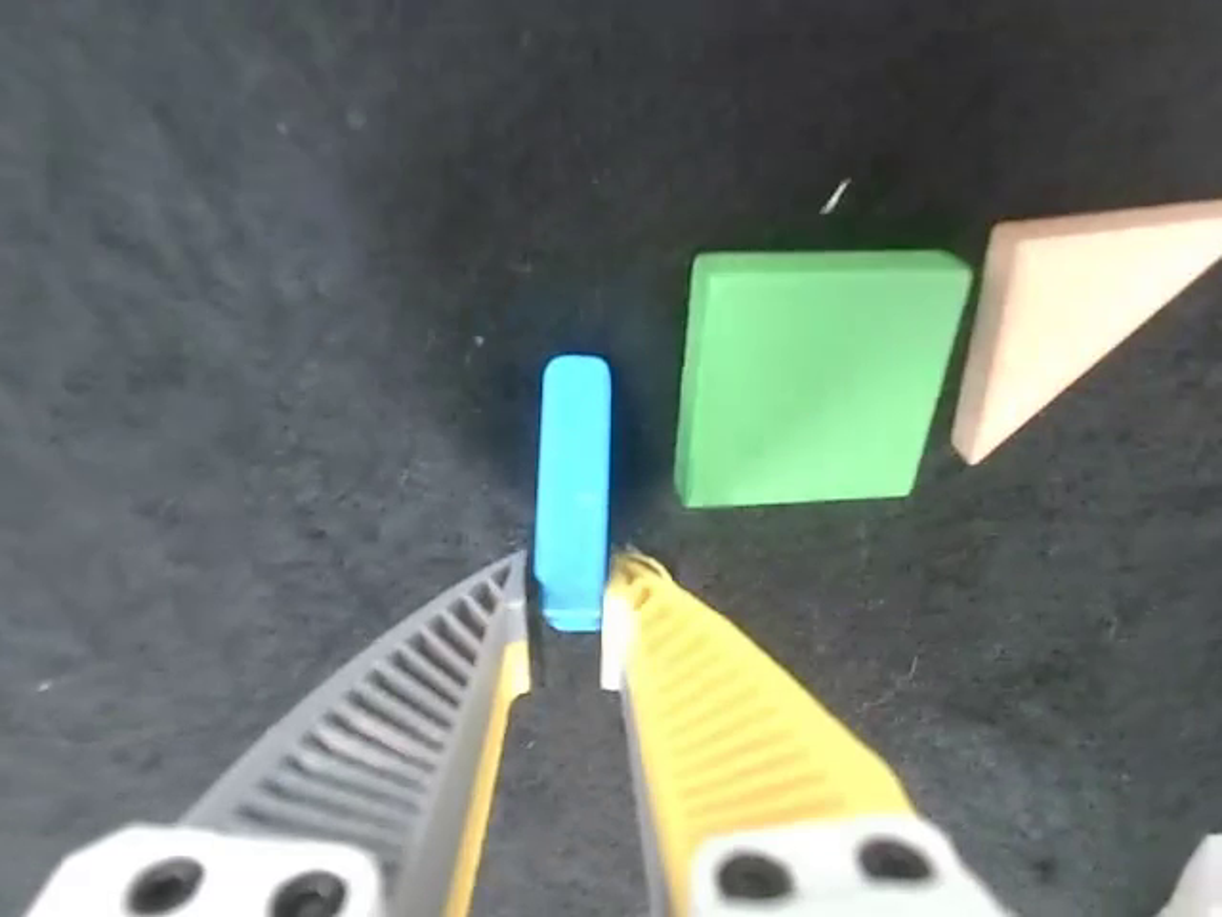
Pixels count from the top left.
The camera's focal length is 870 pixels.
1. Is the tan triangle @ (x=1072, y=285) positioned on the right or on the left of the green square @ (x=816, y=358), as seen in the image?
Right
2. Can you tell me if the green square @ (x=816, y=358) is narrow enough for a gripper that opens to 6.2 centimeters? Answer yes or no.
Yes
